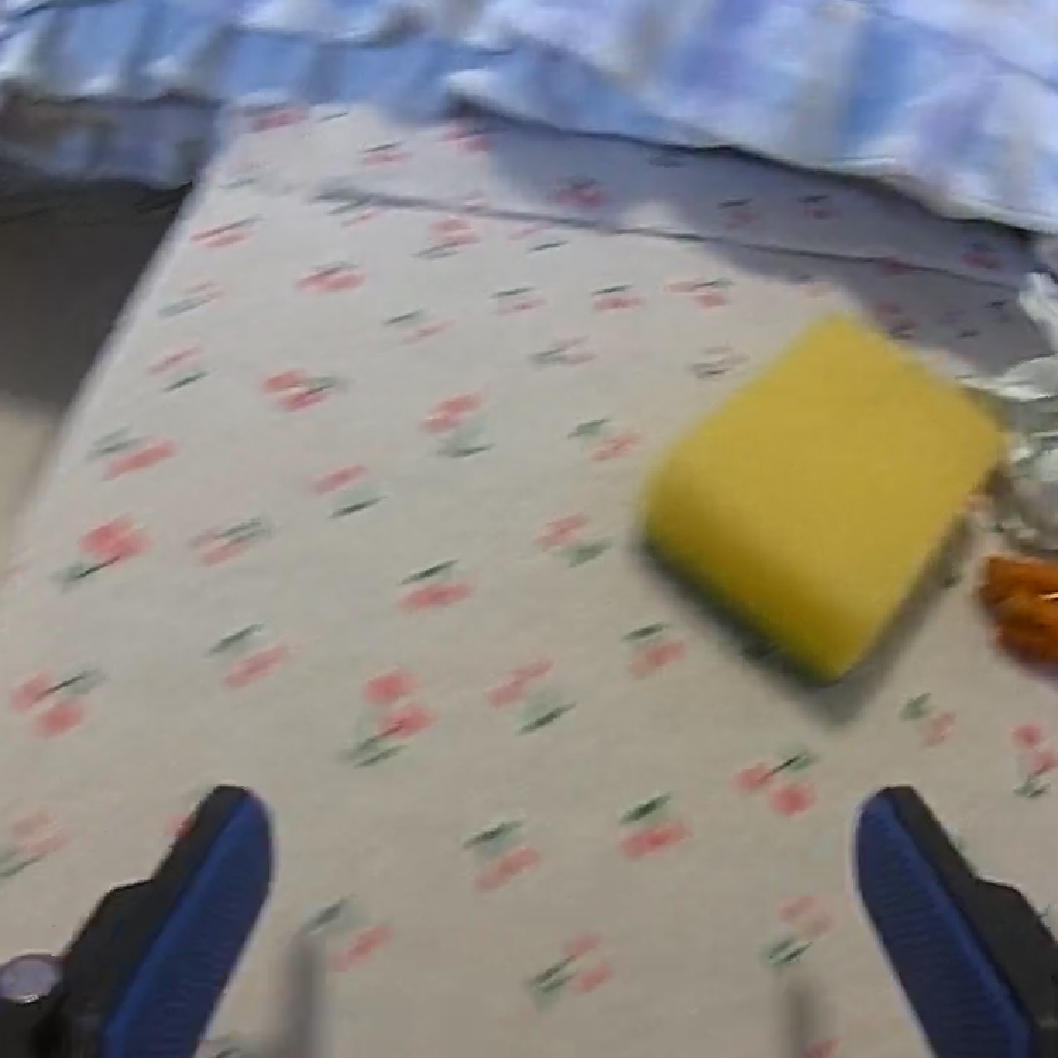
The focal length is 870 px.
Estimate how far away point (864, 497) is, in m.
0.180
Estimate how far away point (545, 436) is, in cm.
21.5
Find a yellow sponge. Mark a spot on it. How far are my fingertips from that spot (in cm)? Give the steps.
Where the fingertips would meet: pixel (560, 800), depth ≈ 13.1 cm
Yellow sponge: pixel (811, 504), depth ≈ 17.7 cm
Ahead = object depth − fingertip depth = 17.7 − 13.1 = 4.6 cm
Right of the fingertips ≈ 5.3 cm
Down from the fingertips ≈ -4.9 cm
Total distance = √(ahead² + right² + down²) = √(4.6² + 5.3² + (-4.9)²) = 8.6 cm
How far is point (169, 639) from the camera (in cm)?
16.8
